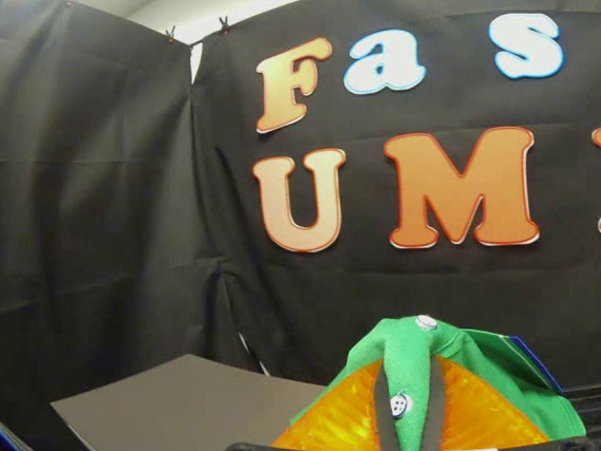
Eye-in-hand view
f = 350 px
(1) Which of the two, the surface at (508, 313) or the surface at (229, 8), is further from the camera?
Solution: The surface at (229, 8).
(2) Please tell me the depth of the surface at (540, 346) as seen from the camera.
Solution: 0.686 m.
(3) From the surface at (508, 313), how far is the surface at (229, 8)?
Solution: 1.919 m.
(4) Identify the one closer to the camera: the surface at (461, 384) or the surface at (498, 171).
Solution: The surface at (461, 384).
(5) Range to the surface at (449, 59)?
Solution: 0.821 m.
(6) Looking at this photo, what's the depth of the surface at (492, 147)?
Solution: 0.741 m.
(7) Work out how far the surface at (449, 59) is from the surface at (492, 147).
Solution: 0.344 m.
(8) Based on this photo, what's the distance between the surface at (498, 171) and the surface at (461, 384)?
Solution: 0.790 m.
